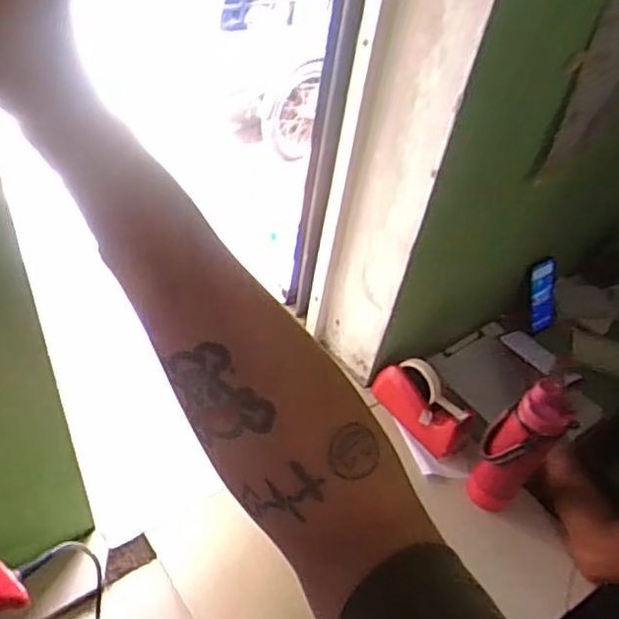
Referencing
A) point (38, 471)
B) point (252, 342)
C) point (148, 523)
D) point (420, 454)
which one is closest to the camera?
point (252, 342)

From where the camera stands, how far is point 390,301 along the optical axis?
1.051 meters

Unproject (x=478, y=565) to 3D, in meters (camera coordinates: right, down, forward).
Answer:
(0.292, 0.448, 1.042)

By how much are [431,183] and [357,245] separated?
8.51 inches

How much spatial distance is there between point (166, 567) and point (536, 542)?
60.1cm

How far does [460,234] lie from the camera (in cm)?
117.2

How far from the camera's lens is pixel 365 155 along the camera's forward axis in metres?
0.976

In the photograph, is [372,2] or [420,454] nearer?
[372,2]

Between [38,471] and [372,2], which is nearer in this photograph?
[38,471]

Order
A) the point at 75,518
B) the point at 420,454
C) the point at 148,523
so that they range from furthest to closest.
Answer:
the point at 420,454 > the point at 148,523 > the point at 75,518

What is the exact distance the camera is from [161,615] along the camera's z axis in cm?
81.6

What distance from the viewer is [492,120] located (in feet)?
3.569

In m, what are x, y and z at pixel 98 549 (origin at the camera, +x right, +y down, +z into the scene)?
(-0.326, 0.372, 0.887)

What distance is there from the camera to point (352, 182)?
3.356 feet

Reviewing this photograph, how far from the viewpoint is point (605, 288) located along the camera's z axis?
157.2 cm

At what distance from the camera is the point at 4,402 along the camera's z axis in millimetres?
619

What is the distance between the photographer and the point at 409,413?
1.142 meters

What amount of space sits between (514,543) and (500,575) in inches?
2.38

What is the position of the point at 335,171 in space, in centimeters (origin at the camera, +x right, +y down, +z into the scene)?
(3.8, -21.9, 103.0)

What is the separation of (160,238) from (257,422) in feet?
0.314

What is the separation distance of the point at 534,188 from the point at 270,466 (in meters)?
0.892

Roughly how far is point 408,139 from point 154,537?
27.71 inches

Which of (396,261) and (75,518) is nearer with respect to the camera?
(75,518)
